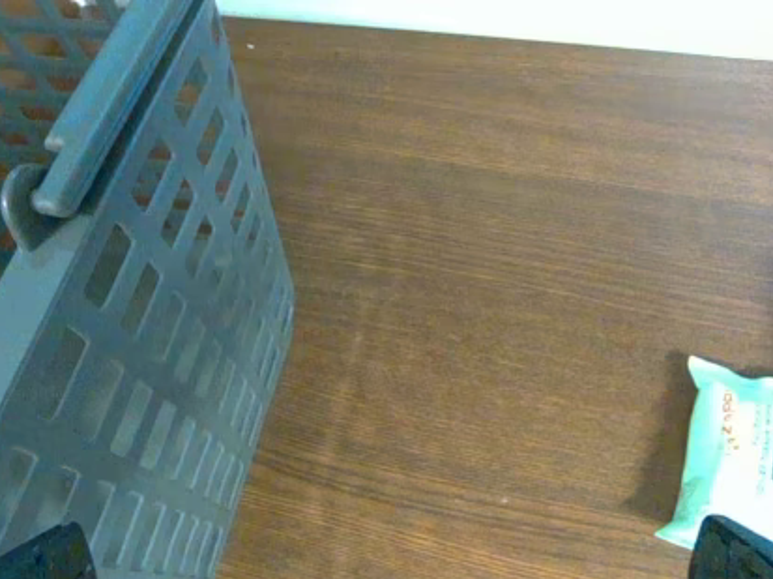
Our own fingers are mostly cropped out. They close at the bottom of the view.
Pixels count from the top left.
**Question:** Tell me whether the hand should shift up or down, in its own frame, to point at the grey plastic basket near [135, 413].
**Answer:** down

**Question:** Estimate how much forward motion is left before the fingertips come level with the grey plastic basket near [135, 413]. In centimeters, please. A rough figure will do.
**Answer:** approximately 11cm

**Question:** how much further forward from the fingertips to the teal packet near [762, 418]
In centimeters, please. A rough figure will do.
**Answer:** approximately 21cm

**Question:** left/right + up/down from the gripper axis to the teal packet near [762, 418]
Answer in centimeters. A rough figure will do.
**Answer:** right 21cm, then down 12cm

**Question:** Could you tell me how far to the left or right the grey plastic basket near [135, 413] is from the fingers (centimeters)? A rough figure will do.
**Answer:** left 9cm

